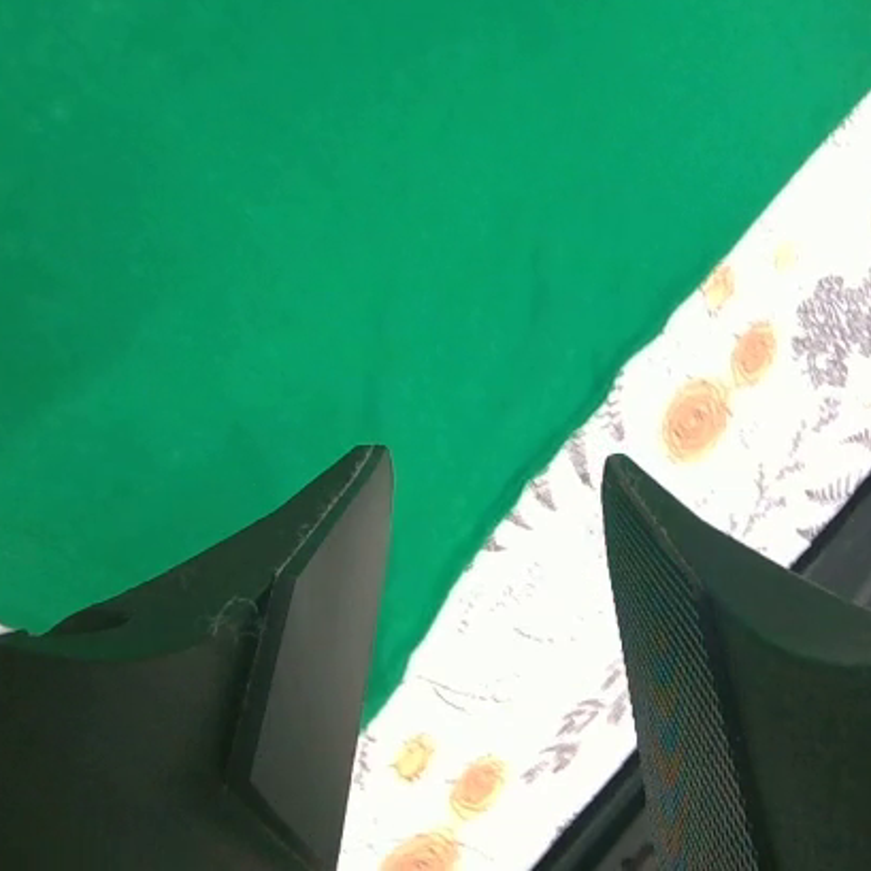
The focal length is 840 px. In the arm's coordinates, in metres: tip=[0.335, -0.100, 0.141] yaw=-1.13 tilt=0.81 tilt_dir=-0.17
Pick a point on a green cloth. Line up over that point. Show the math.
Green cloth: at (250, 162)
Spot straight below the gripper: (283, 341)
Gap right in the image ~ -0.007 m
Gap up in the image ~ 0.053 m
Image right, in the arm's axes = (cos(yaw), sin(yaw)) = (cos(-1.13), sin(-1.13)) = (0.427, -0.904)
Image up, in the arm's axes = (-sin(yaw), cos(yaw)) = (0.904, 0.427)
Move = gap right * image right + gap up * image up = -0.007 * (0.427, -0.904) + 0.053 * (0.904, 0.427) = (0.045, 0.029) m
Target = tip + move = (0.335, -0.100) + (0.045, 0.029) = (0.380, -0.071) m
Length of the move = sqrt(0.045**2 + 0.029**2) = 0.054 m
Lined up before moving (within 0.02 m)? 0.054 >= 0.02, so no
